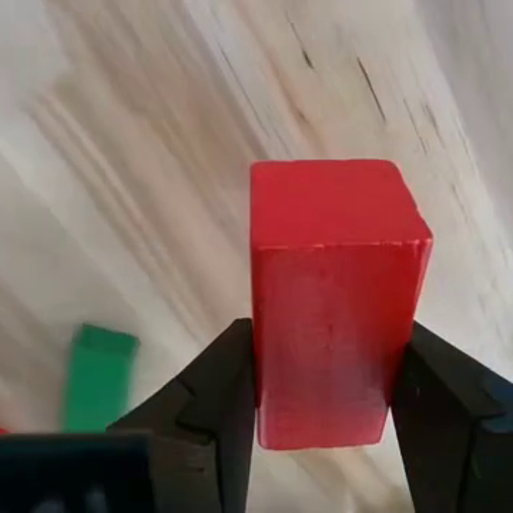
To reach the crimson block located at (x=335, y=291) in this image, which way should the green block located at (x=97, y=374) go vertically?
up
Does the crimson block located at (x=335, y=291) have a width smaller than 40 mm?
yes
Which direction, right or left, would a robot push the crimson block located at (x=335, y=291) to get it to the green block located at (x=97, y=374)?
left
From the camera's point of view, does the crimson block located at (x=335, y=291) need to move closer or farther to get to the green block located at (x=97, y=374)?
farther
